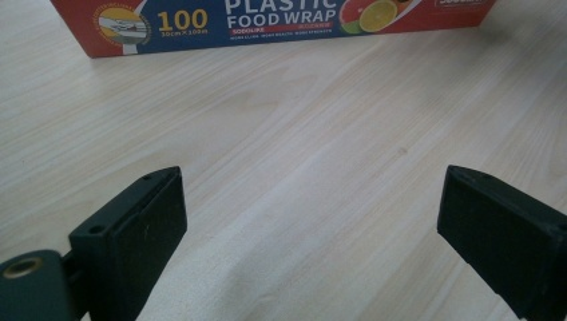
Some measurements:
- Give me the depth of point (278, 92).
[A] 555 mm
[B] 345 mm
[C] 215 mm
- [C]
- Give me the depth of the plastic food wrap box seen at (268, 20).
[A] 225 mm
[B] 414 mm
- [A]
- Give me the depth of point (197, 165).
[A] 183 mm
[B] 110 mm
- [A]
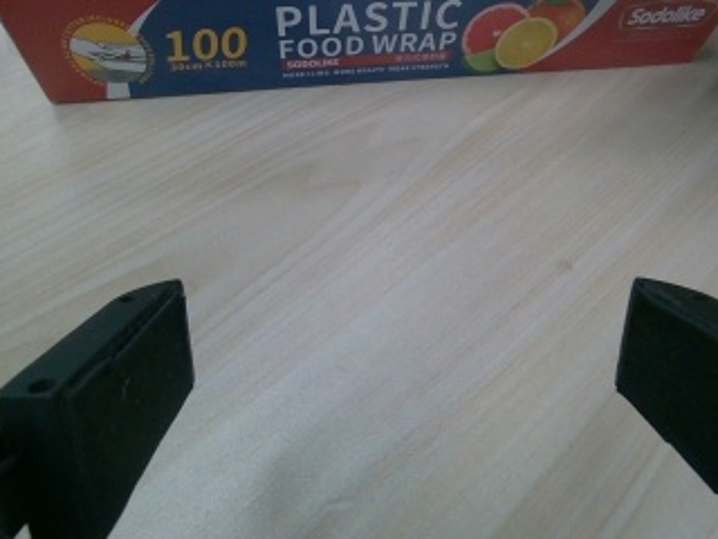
- Give me the depth of the box seen at (364, 39).
[A] 229 mm
[B] 152 mm
- [A]
- Give me the depth of point (555, 378).
[A] 103 mm
[B] 174 mm
- [B]
- Give me the depth of point (416, 504).
[A] 151 mm
[B] 252 mm
- [A]
